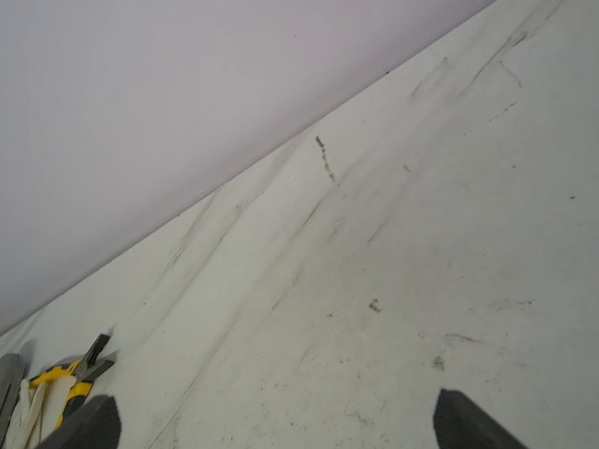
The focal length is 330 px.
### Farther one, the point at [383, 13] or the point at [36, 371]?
The point at [36, 371]

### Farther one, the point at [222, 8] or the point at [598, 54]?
The point at [222, 8]

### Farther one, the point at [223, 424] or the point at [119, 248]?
The point at [119, 248]

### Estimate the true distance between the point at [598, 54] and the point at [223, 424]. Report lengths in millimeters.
403mm

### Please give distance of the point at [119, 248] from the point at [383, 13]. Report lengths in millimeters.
473mm

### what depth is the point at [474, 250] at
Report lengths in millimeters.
249mm

